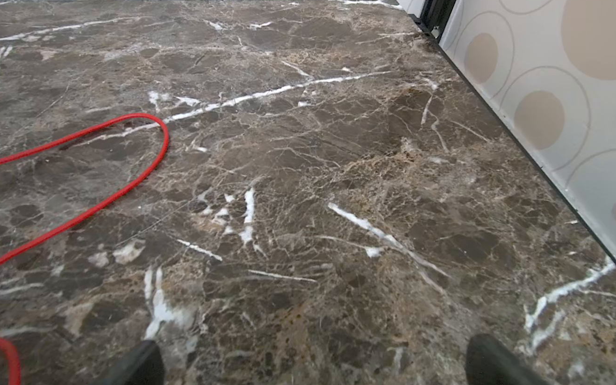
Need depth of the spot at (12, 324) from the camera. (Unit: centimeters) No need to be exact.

I'd say 16 cm.

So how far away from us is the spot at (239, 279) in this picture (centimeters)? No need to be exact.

It's 18 cm away.

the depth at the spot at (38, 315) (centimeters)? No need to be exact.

Somewhere near 16 cm.

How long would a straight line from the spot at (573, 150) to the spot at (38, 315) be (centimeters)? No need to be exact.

They're about 42 cm apart.

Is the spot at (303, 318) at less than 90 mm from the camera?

No.

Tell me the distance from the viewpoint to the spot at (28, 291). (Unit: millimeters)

Depth: 171 mm.

